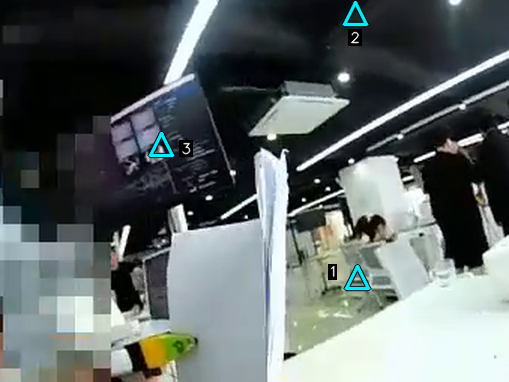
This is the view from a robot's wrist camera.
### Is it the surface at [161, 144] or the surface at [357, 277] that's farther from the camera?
The surface at [357, 277]

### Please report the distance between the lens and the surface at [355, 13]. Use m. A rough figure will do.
2.5 m

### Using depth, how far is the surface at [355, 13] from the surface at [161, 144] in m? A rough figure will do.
2.5 m

